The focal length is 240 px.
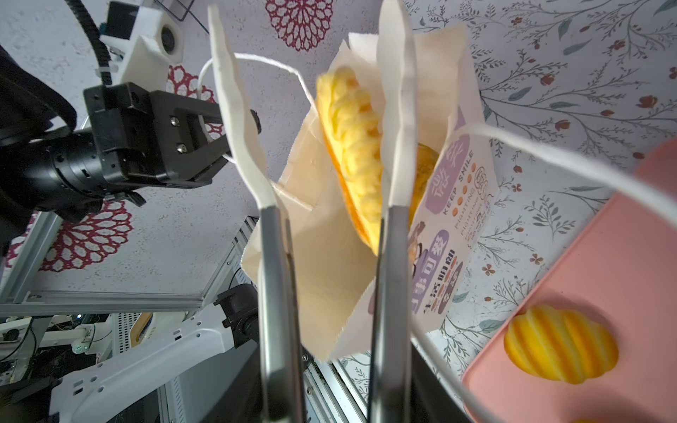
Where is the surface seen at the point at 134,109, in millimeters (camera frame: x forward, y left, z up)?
(175, 150, 67)

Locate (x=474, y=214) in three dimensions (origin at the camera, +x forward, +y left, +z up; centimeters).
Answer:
(27.4, -15.9, -1.0)

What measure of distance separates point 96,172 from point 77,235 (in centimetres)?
45.2

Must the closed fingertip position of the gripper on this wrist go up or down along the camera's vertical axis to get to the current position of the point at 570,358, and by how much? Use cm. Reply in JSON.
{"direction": "down", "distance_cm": 8.8}

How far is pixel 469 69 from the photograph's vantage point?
0.540 feet

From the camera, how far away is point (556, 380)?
24.1 cm

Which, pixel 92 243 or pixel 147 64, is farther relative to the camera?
pixel 92 243

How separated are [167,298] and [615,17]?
1.03 metres

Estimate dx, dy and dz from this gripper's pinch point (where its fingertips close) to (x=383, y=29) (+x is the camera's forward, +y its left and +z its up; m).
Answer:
(0.002, -0.020, 0.118)

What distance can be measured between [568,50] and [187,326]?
0.68 m

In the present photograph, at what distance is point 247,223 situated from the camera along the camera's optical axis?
0.69 metres

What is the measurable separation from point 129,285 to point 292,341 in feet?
2.43

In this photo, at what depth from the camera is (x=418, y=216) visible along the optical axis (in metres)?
0.19

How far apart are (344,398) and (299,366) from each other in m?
0.41

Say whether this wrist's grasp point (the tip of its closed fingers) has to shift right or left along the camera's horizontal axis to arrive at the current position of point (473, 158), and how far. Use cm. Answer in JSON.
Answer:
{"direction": "right", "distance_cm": 13.6}

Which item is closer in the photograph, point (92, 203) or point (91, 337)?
point (92, 203)

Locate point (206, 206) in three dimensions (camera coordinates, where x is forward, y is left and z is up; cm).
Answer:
(61.1, 33.7, -0.1)

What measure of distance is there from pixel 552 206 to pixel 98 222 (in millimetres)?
796

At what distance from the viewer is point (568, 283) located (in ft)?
0.90

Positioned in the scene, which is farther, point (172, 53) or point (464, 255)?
point (464, 255)

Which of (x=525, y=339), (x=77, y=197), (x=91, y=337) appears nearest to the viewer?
(x=77, y=197)

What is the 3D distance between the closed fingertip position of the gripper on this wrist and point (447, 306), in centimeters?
29.0

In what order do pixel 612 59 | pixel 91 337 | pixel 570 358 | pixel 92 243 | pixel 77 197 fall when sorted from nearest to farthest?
pixel 77 197
pixel 570 358
pixel 612 59
pixel 92 243
pixel 91 337

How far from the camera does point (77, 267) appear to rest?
50.8cm

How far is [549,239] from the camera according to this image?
297 millimetres

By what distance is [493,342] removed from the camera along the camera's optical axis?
0.30 metres

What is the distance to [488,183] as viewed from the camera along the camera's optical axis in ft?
0.93
